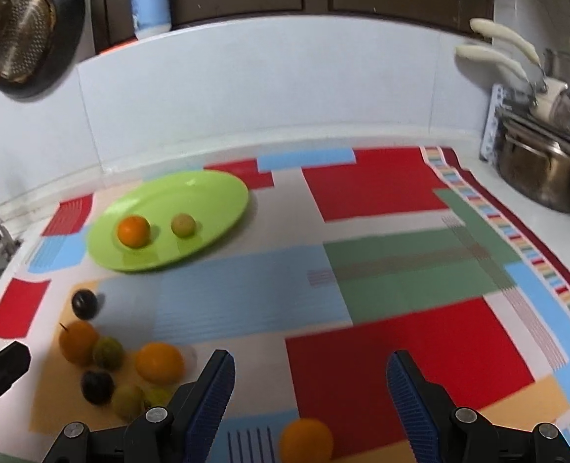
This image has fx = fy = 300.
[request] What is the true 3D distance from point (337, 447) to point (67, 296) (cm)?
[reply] 31.5 cm
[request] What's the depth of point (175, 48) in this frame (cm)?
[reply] 37.3 cm
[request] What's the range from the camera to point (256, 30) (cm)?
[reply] 37.5 cm
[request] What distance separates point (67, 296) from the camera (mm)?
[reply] 277 mm
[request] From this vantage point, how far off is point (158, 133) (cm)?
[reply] 44.5 cm
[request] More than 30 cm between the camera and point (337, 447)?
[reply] No
